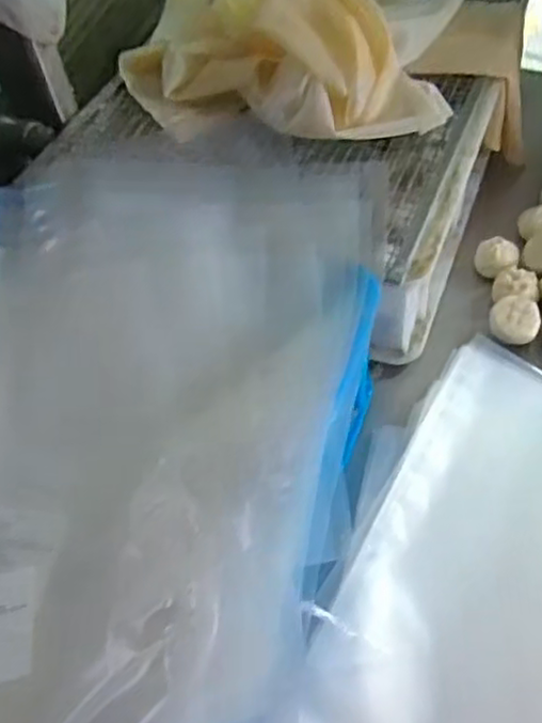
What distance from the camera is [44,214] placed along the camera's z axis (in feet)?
2.277

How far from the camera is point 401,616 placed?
544 millimetres

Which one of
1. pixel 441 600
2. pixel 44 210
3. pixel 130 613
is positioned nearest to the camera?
pixel 130 613

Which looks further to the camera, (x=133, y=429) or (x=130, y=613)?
(x=133, y=429)

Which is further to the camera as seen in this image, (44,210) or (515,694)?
(44,210)

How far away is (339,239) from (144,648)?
1.212ft

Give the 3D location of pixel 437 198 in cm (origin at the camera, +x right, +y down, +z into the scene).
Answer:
(15.9, -15.3, 68.7)

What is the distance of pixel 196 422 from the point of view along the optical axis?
57.9 cm

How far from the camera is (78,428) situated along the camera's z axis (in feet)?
1.925

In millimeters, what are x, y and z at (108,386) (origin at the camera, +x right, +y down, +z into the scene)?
(-133, 21, 604)

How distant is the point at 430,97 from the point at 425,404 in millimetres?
319

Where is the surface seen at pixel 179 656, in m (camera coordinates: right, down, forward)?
(-0.054, 0.175, 0.420)

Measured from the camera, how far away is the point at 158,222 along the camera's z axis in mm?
667

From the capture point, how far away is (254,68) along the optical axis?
2.567 feet

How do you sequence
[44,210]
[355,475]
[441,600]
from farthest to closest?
[44,210] > [355,475] > [441,600]

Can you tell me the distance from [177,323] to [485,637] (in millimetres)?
359

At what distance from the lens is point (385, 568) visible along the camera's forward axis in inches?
22.40

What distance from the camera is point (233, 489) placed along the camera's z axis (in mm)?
504

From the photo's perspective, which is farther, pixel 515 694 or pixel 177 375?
pixel 177 375

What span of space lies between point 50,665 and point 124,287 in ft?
1.045

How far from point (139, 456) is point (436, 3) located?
0.618 m

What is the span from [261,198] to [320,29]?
21.0 centimetres

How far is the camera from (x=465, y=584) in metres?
0.559
